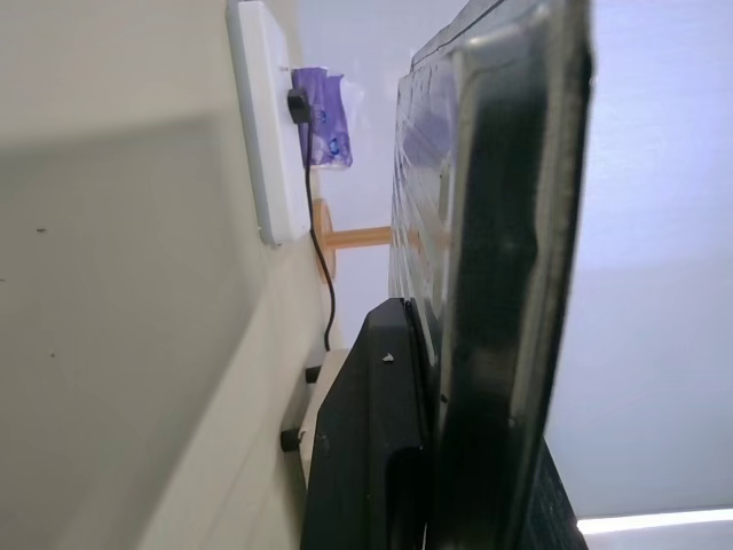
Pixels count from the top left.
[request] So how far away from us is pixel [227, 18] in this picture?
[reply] 33.0 centimeters.
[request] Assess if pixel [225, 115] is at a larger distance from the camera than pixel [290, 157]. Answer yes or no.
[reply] No.
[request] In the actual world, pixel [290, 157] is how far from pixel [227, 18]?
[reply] 11.2 centimeters.
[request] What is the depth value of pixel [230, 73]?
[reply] 33.3 centimeters.
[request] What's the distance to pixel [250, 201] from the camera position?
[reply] 36.2 centimeters.
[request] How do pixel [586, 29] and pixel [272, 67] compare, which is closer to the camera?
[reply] Pixel [586, 29].
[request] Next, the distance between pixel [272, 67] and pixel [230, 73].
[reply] 3.5 centimeters.
